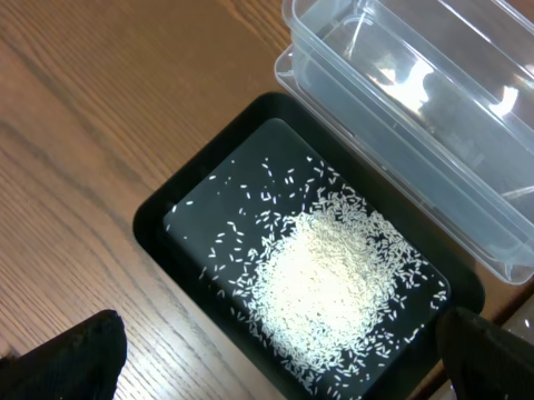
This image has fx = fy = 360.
[request] What's the horizontal offset of the black tray near x=275, y=106 from the tool tip in this view? I need it in mm.
[reply] 5 millimetres to the left
[request] if the hand moves 700 millimetres straight ahead, does it still fall short of the black tray near x=275, y=106
[reply] nope
